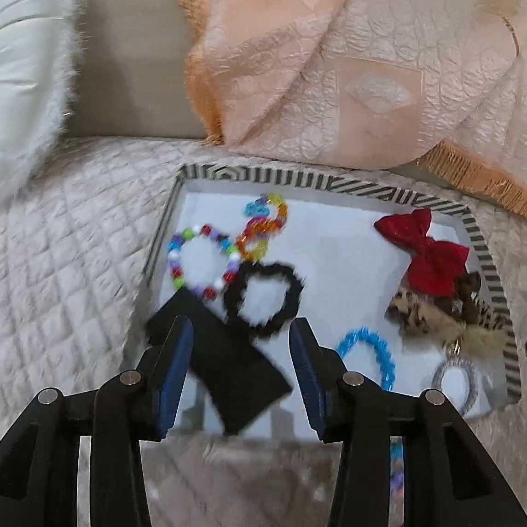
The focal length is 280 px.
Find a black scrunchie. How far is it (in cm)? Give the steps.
Pixel: (277, 269)
Opposite edges: (225, 291), (298, 306)
Size in the image = √((298 − 225)² + (306 − 291)²) = 75 px
Physical size ≈ 5.6 cm
Distance = focal length × physical size / size in the image = 280 × 5.6 / 75 = 20.9 cm
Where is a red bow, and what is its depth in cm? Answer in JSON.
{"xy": [436, 263], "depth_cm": 21.4}
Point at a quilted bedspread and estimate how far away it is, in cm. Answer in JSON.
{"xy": [21, 301], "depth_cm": 21.6}
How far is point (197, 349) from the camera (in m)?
0.17
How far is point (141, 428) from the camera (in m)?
0.07
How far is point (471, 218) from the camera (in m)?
0.24
